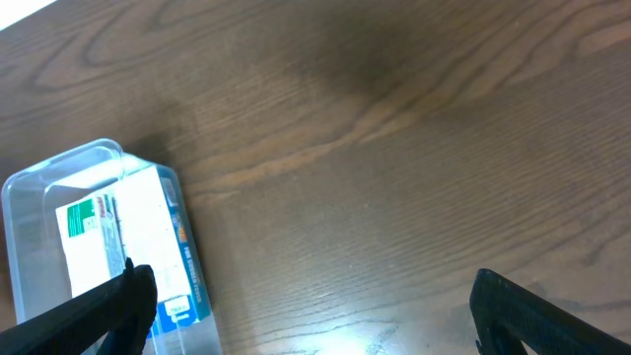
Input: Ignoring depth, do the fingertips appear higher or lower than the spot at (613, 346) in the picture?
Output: higher
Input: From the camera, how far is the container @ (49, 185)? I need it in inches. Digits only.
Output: 12.6
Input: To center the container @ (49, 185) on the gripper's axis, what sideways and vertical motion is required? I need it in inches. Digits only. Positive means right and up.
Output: (-10.5, -2.8)
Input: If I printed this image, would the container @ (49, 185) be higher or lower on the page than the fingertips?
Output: higher
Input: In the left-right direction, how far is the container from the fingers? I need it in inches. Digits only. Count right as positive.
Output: -10.5
